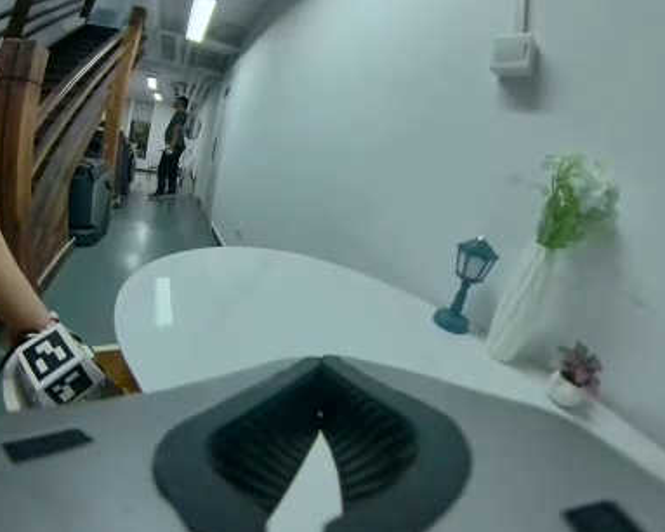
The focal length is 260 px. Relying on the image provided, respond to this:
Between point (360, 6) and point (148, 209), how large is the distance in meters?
3.485

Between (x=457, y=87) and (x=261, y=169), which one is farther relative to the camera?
(x=261, y=169)

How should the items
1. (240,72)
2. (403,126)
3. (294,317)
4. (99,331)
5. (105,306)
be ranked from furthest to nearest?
1. (240,72)
2. (105,306)
3. (99,331)
4. (403,126)
5. (294,317)

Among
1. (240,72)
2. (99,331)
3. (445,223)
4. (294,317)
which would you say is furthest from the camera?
(240,72)

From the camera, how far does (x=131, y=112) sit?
10.333 feet

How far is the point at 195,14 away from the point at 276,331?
2.856m

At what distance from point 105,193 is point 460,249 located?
111.20 inches

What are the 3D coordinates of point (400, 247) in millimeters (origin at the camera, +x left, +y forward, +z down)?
(-186, 708, -48)

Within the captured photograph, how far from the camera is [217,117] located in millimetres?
3040

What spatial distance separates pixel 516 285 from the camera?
0.387 m

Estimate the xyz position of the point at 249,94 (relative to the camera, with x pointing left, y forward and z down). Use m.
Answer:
(0.745, 1.955, -1.500)

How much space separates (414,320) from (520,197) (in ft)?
1.073

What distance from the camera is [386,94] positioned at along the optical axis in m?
0.717

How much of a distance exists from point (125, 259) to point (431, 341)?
2.280 m

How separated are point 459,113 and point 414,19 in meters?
0.403

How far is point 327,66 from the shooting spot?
0.982 meters

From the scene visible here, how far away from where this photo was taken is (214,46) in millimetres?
2387

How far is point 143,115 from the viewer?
127.28 inches

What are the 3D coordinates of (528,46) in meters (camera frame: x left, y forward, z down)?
(-0.399, 0.339, -0.419)

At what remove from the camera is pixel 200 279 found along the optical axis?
0.472 meters

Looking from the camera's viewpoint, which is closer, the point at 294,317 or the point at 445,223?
the point at 294,317

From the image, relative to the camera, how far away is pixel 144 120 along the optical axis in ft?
10.753
